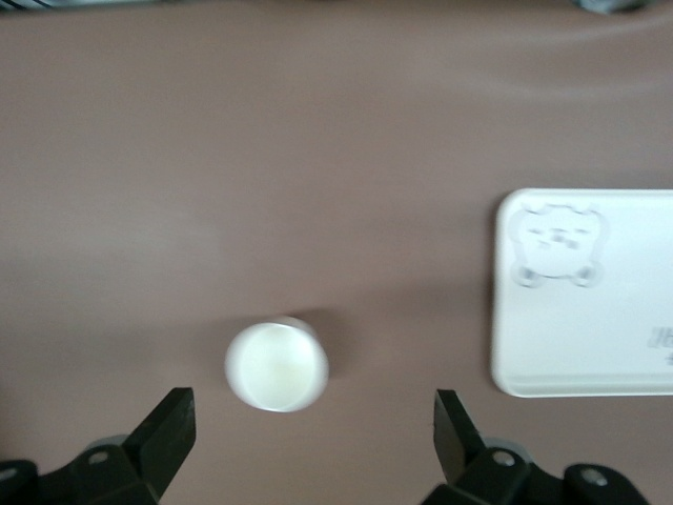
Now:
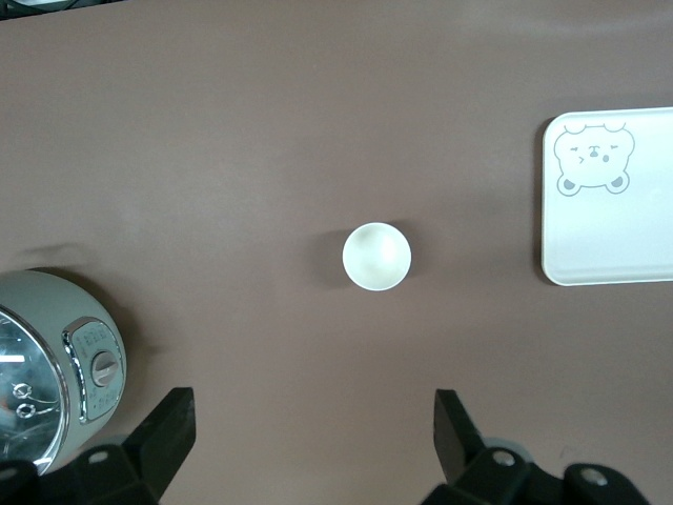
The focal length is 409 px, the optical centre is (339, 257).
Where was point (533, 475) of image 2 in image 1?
on the gripper
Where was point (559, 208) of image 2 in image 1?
[516, 302]
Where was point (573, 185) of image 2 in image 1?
[533, 275]
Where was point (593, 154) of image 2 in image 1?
[556, 238]
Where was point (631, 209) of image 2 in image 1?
[601, 307]
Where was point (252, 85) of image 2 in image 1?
[143, 132]
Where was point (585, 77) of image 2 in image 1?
[548, 147]
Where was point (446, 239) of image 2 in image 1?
[377, 333]
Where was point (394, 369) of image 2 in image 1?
[308, 492]
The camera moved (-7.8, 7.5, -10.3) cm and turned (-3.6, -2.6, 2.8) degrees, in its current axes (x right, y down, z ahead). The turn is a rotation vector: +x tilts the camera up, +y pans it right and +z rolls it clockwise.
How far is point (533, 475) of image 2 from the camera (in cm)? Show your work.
In image 1: it moves with the camera, so can't triangulate
Depth ≈ 10.4 cm
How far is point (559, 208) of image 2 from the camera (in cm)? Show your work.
In image 1: (516, 302)
Lens distortion: small
Corrected for the turn = (516, 302) rotated by (3.6, 2.6, -2.8) degrees = (539, 268)
Shift in y = 268 − 208 = 60 px
Pixels from centre = 268 − 257 = 11 px
Depth = (focal length × move down − pixels from centre × move ahead) / shift = (409 × 7.5 − 11 × (-10.3)) / 60 = (3067.5 − (-113.3)) / 60 = 3180.8 / 60 = 53.0 cm
